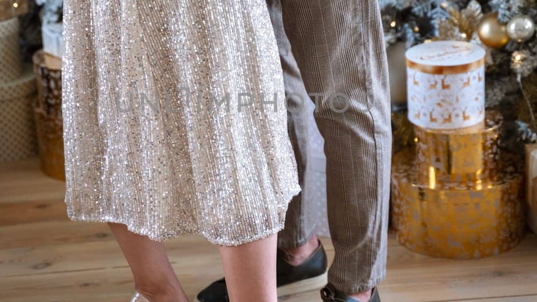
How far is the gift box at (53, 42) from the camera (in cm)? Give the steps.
Opposite edges: (53, 21), (53, 57)
True span ≈ 9.2 cm
Span in pixels = 57 - 21 = 36 px
Focal length ≈ 850 px
Depth = focal length · true span / span in pixels = 850 · 9.2 / 36 = 217.2 cm
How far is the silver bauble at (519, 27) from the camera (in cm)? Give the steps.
Opposite edges: (506, 28), (535, 28)
True span ≈ 5.8 cm
Span in pixels = 535 - 506 = 29 px
Depth = focal length · true span / span in pixels = 850 · 5.8 / 29 = 170.0 cm
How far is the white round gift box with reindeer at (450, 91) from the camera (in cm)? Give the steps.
Opposite edges: (445, 40), (445, 130)
True span ≈ 17.5 cm
Span in pixels = 130 - 40 = 90 px
Depth = focal length · true span / span in pixels = 850 · 17.5 / 90 = 165.3 cm
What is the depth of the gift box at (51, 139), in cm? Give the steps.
Opposite edges: (34, 106), (62, 181)
True span ≈ 20.9 cm
Span in pixels = √((62 - 34)² + (181 - 106)²) = 80 px
Depth = focal length · true span / span in pixels = 850 · 20.9 / 80 = 222.1 cm
